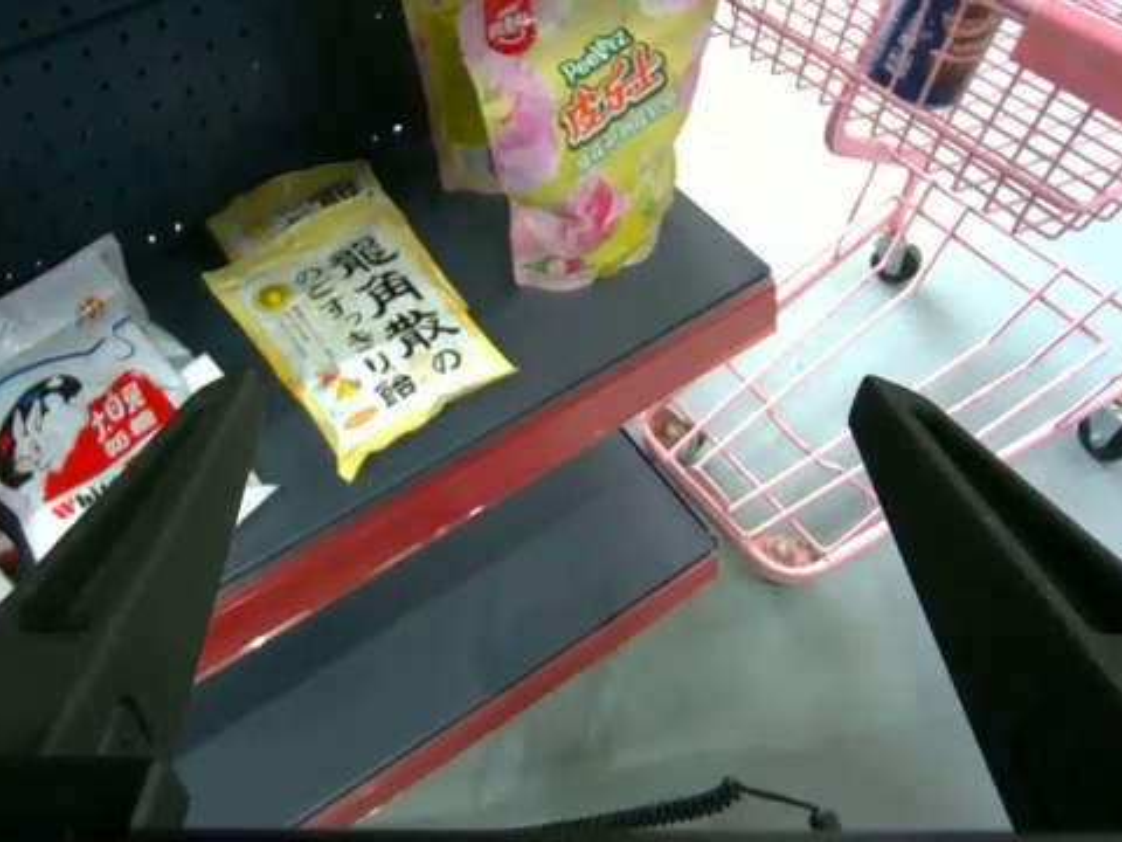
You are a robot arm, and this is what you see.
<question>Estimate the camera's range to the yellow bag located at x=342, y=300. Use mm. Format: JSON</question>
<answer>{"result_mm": 518}</answer>
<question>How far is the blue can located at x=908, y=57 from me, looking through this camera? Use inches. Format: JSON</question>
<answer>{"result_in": 19.3}</answer>
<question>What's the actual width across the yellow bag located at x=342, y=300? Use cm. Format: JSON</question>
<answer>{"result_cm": 13.4}</answer>
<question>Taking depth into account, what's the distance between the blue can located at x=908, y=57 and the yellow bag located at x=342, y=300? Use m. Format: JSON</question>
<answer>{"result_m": 0.396}</answer>
